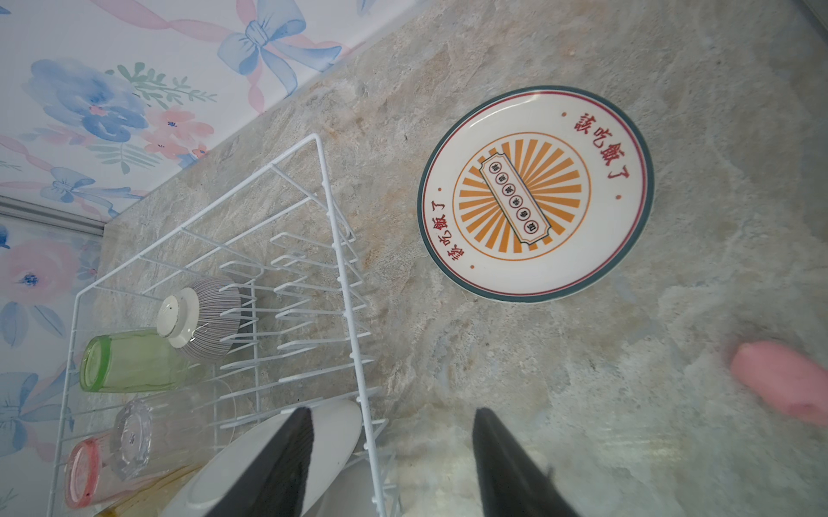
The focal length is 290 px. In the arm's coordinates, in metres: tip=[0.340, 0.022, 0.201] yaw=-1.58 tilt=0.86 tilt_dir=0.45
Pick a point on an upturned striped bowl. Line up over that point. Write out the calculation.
Upturned striped bowl: at (202, 313)
Going straight down, the gripper lands at: (485, 373)
Offset right in the image ≈ -0.317 m
Offset up in the image ≈ 0.060 m
Image right, in the arm's axes = (cos(yaw), sin(yaw)) = (cos(-1.58), sin(-1.58)) = (-0.009, -1.000)
Image up, in the arm's axes = (-sin(yaw), cos(yaw)) = (1.000, -0.009)
Move = offset right · image right + offset up · image up = -0.317 · (-0.009, -1.000) + 0.060 · (1.000, -0.009) = (0.063, 0.316) m
New position = tip + move = (0.340, 0.022) + (0.063, 0.316) = (0.403, 0.338) m
Length of the move = √(0.063² + 0.316²) = 0.322 m
Lined up before the move (within 0.02 m)? 0.322 ≥ 0.02, so no
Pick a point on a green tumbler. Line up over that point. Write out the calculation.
Green tumbler: at (134, 360)
Going straight down, the gripper lands at: (485, 373)
Offset right in the image ≈ -0.408 m
Offset up in the image ≈ 0.009 m
Image right, in the arm's axes = (cos(yaw), sin(yaw)) = (cos(-1.58), sin(-1.58)) = (-0.009, -1.000)
Image up, in the arm's axes = (-sin(yaw), cos(yaw)) = (1.000, -0.009)
Move = offset right · image right + offset up · image up = -0.408 · (-0.009, -1.000) + 0.009 · (1.000, -0.009) = (0.013, 0.408) m
New position = tip + move = (0.340, 0.022) + (0.013, 0.408) = (0.353, 0.430) m
Length of the move = √(0.013² + 0.408²) = 0.408 m
Lined up before the move (within 0.02 m)? 0.408 ≥ 0.02, so no
